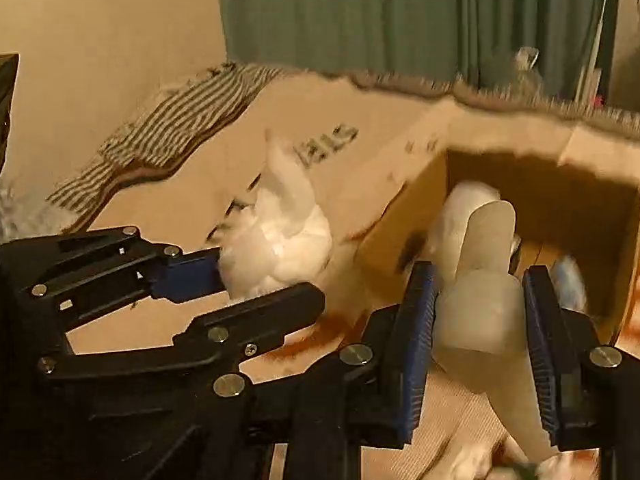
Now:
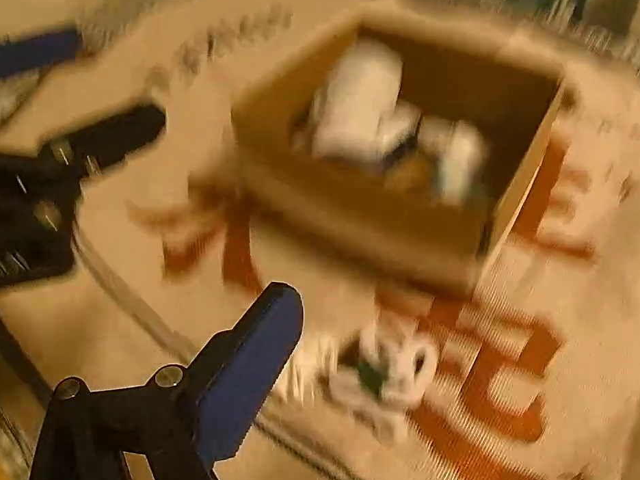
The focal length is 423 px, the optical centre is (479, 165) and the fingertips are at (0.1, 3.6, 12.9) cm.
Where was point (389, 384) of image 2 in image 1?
[541, 476]
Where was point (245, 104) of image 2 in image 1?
[368, 250]
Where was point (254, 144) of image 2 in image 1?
[375, 283]
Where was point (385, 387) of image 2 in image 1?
[539, 479]
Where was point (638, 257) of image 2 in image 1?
out of view
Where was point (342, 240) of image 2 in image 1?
[475, 361]
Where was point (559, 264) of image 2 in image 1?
out of view
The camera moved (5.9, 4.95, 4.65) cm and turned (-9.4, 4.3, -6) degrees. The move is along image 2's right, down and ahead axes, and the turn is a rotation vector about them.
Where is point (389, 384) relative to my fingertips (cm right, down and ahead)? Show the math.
Same point in image 1: (541, 476)
Lens distortion: too large to triangulate
Depth: about 22.5 cm
Right of the camera: about -5.4 cm
Down from the camera: about 13.1 cm
From the fingertips = (right, down, depth) - fingertips = (-5.4, 13.1, 22.5) - (0.1, 3.6, 12.9) = (-5.5, 9.5, 9.6) cm
Would the fingertips close on that exact spot? no
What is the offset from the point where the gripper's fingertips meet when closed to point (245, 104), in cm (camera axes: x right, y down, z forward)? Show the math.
Same point in image 1: (368, 250)
Lens distortion: too large to triangulate
Depth: about 28.7 cm
Right of the camera: about -18.0 cm
Down from the camera: about -4.7 cm
From the fingertips = (right, down, depth) - fingertips = (-18.0, -4.7, 28.7) - (0.1, 3.6, 12.9) = (-18.1, -8.3, 15.8) cm
Would the fingertips close on that exact spot? no
